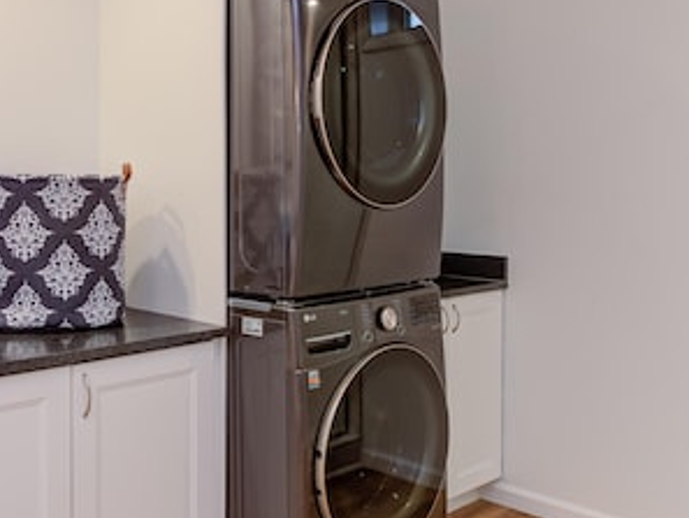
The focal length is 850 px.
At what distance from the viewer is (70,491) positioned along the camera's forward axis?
6.27 feet

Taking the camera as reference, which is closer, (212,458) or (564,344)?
(212,458)

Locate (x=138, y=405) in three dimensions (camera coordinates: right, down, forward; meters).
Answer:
(-0.50, 0.35, 2.04)

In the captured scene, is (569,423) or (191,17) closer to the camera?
(191,17)

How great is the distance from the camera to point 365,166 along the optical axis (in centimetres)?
223

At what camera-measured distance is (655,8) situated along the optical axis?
286 cm

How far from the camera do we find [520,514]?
3284 mm

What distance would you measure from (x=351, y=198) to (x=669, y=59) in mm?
1294

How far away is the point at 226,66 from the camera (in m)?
2.18

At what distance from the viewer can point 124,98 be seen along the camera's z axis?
8.07 feet

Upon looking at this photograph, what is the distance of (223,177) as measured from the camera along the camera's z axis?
7.21ft

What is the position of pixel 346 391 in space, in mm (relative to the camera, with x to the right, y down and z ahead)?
(-1, 333, 2213)

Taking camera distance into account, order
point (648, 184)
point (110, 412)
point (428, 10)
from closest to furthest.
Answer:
point (110, 412) < point (428, 10) < point (648, 184)

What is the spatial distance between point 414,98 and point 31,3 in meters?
1.13

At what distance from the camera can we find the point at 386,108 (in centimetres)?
229

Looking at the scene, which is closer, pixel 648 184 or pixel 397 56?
pixel 397 56

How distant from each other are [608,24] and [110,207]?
1822mm

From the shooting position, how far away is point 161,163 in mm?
2363

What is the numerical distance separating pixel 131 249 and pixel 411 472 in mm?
1024

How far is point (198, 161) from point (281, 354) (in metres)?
0.56

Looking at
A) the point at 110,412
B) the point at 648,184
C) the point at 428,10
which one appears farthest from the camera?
the point at 648,184

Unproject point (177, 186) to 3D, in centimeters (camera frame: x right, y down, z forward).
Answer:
(-46, -20, 232)

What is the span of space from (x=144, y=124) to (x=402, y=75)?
29.3 inches
